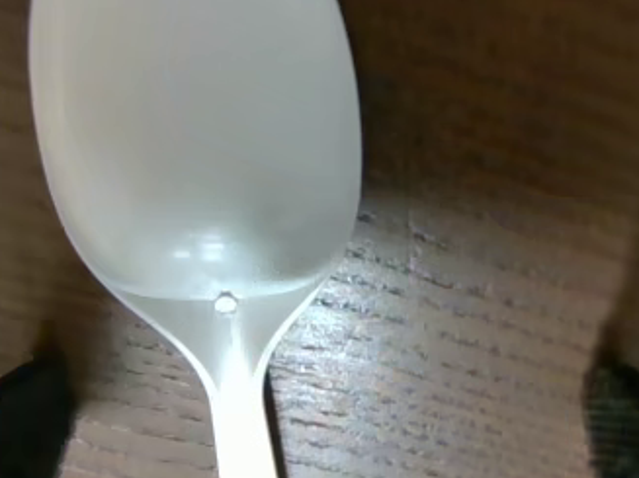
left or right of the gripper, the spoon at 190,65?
left

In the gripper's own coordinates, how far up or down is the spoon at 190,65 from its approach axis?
5.1 cm up

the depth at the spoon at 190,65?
about 7.3 cm

